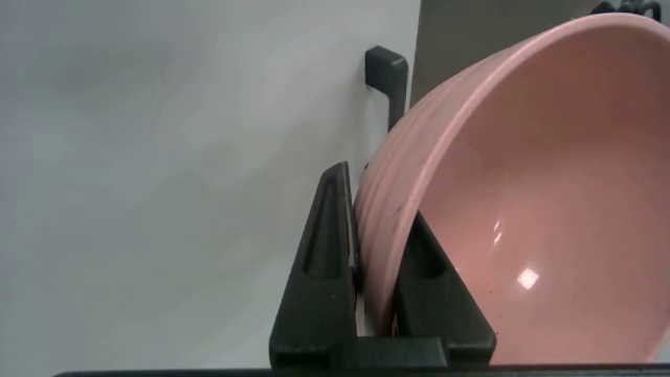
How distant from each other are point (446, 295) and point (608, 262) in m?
0.122

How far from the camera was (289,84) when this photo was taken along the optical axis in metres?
0.145

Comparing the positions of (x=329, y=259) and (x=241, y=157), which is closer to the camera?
(x=329, y=259)

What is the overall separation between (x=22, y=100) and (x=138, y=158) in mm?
36

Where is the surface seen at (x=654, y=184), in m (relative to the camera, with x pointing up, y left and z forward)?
(0.002, -0.126, 0.128)

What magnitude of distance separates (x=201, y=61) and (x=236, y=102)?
2.1cm

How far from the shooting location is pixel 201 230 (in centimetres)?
15.9

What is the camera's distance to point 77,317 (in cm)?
13.9

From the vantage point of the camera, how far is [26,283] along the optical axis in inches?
4.57

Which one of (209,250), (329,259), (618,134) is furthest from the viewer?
(209,250)

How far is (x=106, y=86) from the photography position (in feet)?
0.323

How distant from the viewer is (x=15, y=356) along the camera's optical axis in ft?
0.424

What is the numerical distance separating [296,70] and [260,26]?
2.6 cm

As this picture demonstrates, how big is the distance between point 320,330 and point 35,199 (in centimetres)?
10.1

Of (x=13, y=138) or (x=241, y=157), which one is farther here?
(x=241, y=157)

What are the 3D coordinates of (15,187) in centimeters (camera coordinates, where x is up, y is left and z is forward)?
(0.1, 9.3, 9.8)

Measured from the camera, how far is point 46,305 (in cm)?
12.6

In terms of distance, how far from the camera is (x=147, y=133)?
115mm

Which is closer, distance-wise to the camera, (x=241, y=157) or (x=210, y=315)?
(x=241, y=157)

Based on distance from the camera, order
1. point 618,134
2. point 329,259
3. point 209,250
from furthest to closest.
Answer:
point 209,250, point 618,134, point 329,259

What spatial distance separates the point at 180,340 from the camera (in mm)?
197

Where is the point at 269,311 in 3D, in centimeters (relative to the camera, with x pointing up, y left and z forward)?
(-9.1, 4.7, 25.4)

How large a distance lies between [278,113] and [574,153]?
0.126 meters
